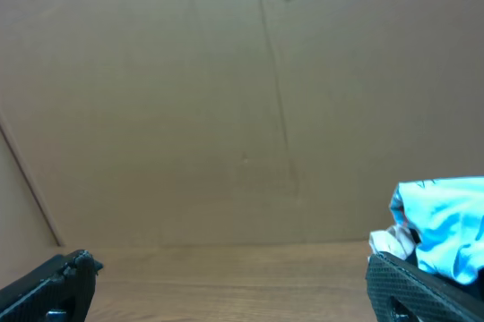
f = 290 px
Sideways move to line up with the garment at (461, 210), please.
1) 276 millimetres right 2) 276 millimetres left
1)
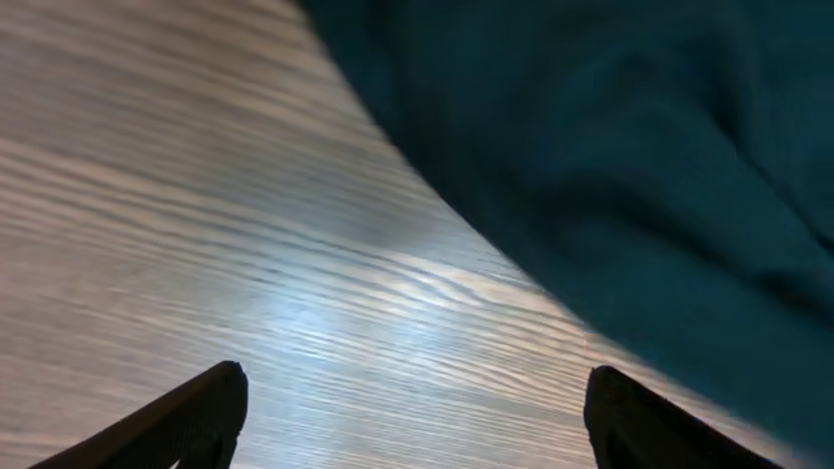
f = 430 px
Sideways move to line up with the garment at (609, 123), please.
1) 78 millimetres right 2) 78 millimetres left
1)
